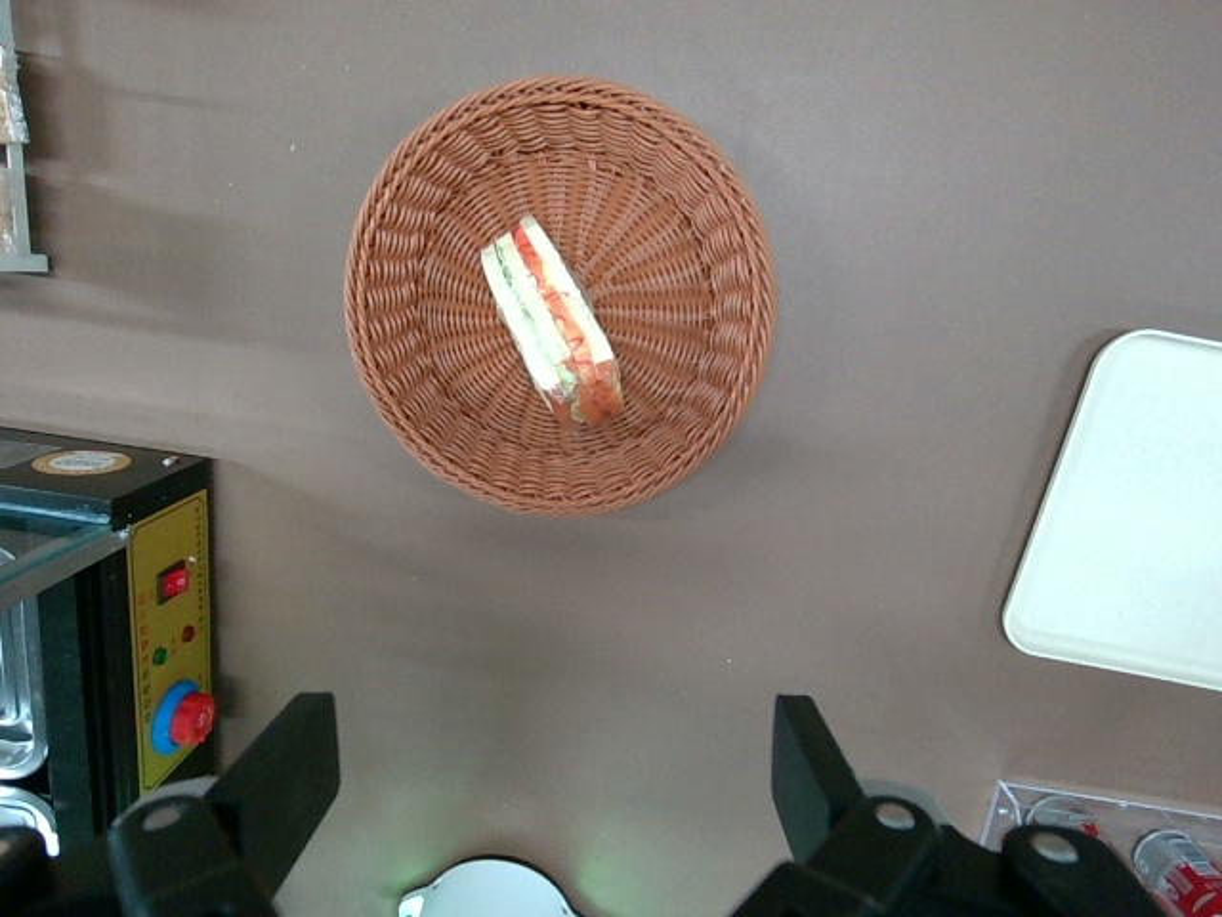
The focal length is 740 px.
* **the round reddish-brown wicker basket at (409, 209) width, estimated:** 11.5in.
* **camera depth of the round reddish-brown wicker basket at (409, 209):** 20.2in.
